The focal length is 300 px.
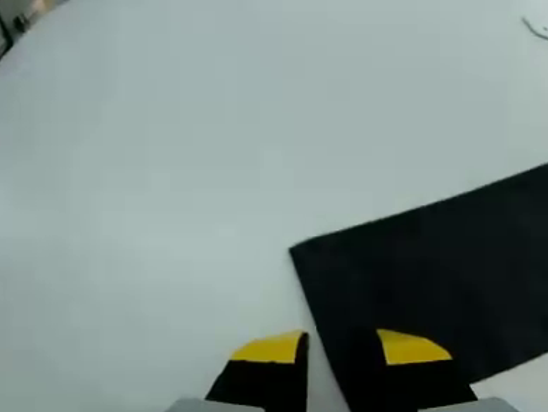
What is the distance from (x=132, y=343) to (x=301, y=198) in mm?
121

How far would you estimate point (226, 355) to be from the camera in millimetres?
125

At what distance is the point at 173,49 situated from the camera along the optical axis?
26.5 cm

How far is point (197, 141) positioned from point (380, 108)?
0.121 m

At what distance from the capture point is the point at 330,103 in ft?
0.613

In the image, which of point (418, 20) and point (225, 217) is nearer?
point (225, 217)

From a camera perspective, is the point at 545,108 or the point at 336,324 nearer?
the point at 336,324

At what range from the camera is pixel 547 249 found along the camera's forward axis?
4.41 inches

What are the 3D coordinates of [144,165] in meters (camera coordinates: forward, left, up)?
(0.190, 0.090, 0.027)

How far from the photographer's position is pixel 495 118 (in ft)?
0.529

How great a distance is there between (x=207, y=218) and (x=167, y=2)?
1.304ft

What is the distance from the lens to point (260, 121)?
0.619 feet

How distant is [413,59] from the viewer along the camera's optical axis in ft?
0.660

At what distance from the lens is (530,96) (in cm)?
16.7

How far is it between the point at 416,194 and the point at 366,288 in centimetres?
5.8

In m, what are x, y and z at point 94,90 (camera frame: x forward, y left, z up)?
(0.263, 0.201, 0.119)

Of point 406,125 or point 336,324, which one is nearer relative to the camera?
point 336,324

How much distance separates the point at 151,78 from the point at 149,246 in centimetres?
17.0

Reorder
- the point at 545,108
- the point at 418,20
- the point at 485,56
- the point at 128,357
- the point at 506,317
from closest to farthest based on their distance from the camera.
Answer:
the point at 506,317 < the point at 128,357 < the point at 545,108 < the point at 485,56 < the point at 418,20

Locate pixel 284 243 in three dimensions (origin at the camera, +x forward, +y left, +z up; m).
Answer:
(0.146, -0.005, -0.018)

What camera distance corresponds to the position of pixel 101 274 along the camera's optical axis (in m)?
0.157

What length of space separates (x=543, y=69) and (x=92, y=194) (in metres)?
0.416

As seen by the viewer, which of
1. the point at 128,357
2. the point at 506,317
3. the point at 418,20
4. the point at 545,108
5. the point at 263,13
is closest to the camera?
the point at 506,317
